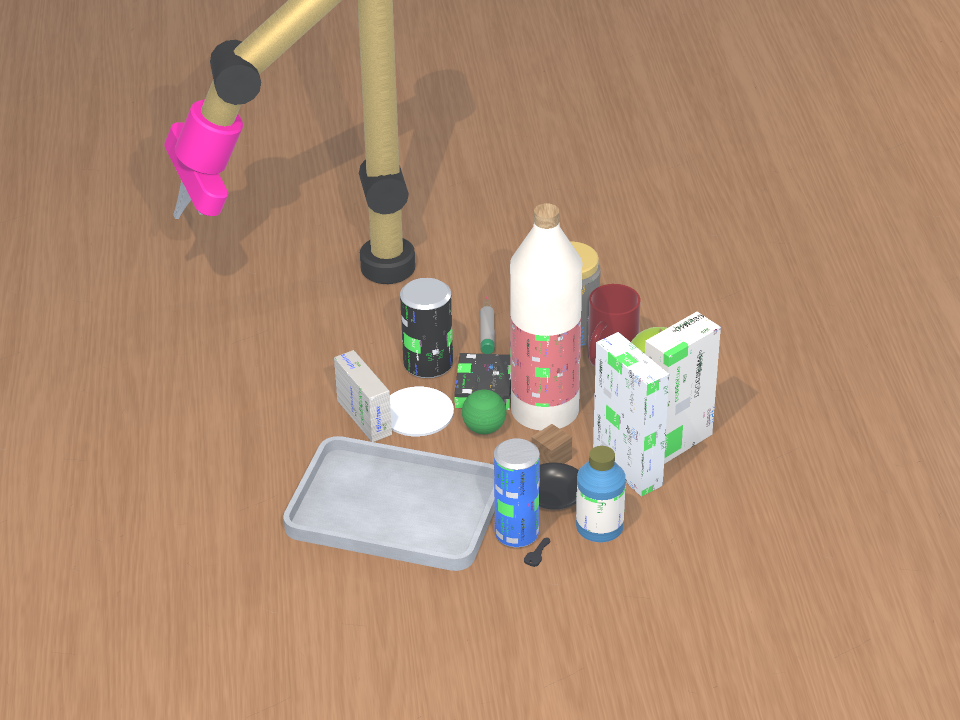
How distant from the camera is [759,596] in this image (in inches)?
91.53

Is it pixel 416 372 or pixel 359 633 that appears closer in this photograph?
pixel 359 633

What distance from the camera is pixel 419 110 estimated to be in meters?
3.146

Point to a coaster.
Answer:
[420, 411]

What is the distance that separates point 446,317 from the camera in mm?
2586

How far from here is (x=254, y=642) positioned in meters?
2.280

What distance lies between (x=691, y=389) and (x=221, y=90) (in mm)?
701

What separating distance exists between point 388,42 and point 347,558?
0.673 m

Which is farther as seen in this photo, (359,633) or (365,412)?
(365,412)

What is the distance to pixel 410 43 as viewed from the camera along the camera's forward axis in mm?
3305

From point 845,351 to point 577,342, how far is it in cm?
40.6

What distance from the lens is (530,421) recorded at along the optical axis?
2.551 metres

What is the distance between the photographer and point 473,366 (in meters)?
2.616

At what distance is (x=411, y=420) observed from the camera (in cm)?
256.8

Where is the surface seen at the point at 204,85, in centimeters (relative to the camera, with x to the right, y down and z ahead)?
(-44.2, -44.0, 321.3)

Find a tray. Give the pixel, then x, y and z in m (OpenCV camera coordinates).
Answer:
(393,503), at (-0.106, 0.175, 2.450)

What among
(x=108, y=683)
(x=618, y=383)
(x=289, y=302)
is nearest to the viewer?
(x=108, y=683)

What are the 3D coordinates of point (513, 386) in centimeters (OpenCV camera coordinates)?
(4.3, 3.4, 254.4)

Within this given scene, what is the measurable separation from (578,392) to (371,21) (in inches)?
21.28
